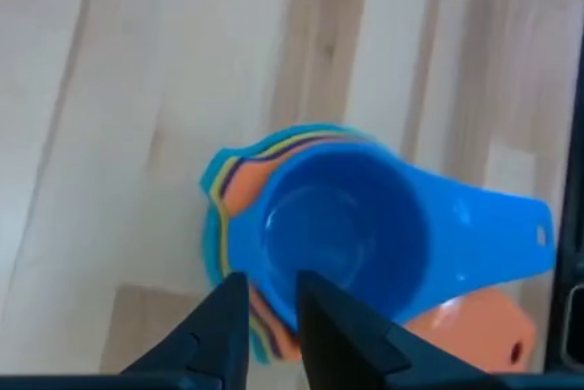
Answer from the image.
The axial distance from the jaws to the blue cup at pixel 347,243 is 54 mm.
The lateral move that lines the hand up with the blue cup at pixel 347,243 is 34 mm right.
